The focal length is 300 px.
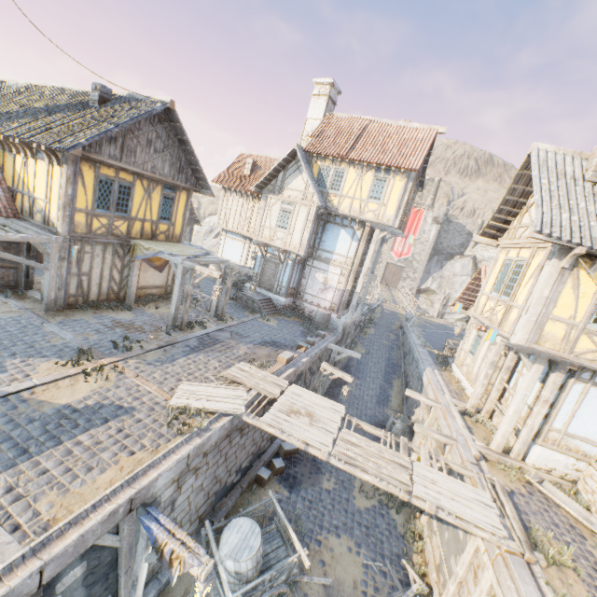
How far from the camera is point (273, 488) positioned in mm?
10461

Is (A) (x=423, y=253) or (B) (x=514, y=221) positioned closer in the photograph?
(B) (x=514, y=221)

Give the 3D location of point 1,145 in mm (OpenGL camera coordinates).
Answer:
(-11539, 5924, -11594)

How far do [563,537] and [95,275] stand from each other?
17378mm

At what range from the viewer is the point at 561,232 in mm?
7816

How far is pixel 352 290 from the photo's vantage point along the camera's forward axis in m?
20.9

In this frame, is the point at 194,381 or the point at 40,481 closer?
the point at 40,481

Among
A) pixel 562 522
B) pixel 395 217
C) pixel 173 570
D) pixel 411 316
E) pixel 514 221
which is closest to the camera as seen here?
pixel 173 570

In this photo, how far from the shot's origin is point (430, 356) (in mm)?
19094

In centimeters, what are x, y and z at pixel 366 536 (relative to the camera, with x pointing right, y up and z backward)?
(219, -770, -965)

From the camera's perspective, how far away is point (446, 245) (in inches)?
2000

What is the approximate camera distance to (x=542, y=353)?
28.7ft

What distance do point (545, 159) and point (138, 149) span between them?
14.5m

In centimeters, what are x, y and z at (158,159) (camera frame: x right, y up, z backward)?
(-609, 605, -1295)

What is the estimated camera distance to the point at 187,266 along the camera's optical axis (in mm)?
12289

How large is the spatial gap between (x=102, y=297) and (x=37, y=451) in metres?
8.55

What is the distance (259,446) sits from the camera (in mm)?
10898

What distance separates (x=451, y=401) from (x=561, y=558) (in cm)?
628

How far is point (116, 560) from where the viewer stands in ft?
18.8

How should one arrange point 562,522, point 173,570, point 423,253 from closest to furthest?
point 173,570
point 562,522
point 423,253

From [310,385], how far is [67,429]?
10553 millimetres

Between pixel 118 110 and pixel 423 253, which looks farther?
pixel 423 253

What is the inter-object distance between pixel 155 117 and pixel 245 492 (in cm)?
1468
